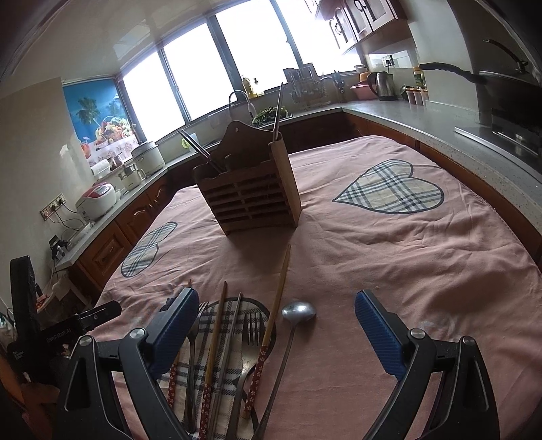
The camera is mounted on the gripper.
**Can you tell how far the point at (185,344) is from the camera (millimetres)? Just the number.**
212

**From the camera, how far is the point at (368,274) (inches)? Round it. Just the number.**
8

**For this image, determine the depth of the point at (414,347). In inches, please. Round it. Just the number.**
2

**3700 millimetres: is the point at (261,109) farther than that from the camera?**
Nope

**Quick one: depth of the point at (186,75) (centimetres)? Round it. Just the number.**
164

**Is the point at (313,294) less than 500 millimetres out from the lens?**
Yep

